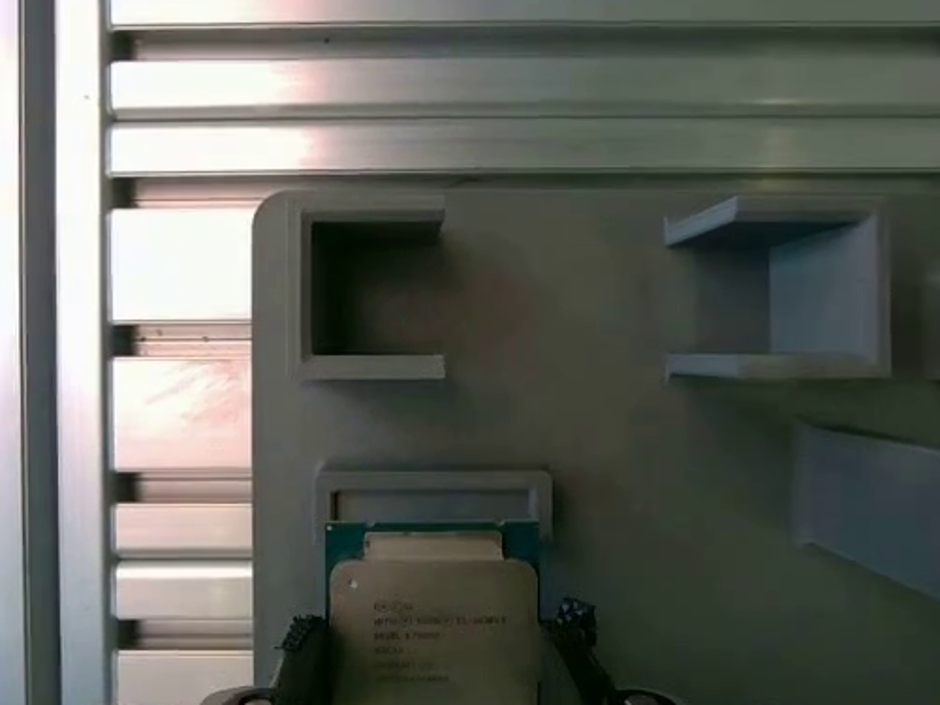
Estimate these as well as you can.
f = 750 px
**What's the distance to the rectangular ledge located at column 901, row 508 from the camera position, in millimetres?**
about 156 mm

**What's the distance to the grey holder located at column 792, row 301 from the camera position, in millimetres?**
about 183 mm

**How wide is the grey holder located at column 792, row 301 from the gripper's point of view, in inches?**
about 1.8 in

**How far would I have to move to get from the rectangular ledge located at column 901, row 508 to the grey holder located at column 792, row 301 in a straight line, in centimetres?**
about 5.3 cm

